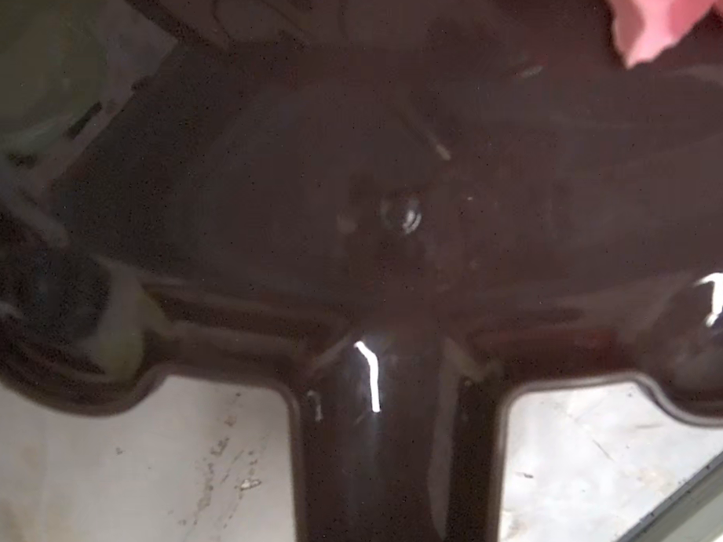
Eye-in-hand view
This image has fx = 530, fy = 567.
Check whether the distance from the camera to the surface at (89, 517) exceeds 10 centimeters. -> yes
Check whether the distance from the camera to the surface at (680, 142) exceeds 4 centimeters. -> yes
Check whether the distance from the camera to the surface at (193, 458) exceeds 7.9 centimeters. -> yes
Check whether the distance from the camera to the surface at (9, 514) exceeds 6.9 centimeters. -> yes
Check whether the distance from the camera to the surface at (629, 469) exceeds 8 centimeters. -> yes
